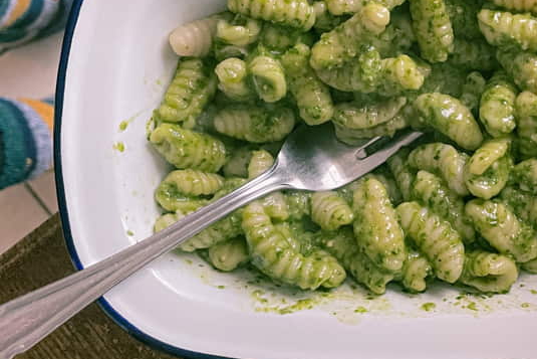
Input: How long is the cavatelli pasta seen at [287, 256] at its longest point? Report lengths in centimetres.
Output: Approximately 3.5 cm.
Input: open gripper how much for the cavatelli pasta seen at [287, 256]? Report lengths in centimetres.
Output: I'd estimate 1.2 cm.
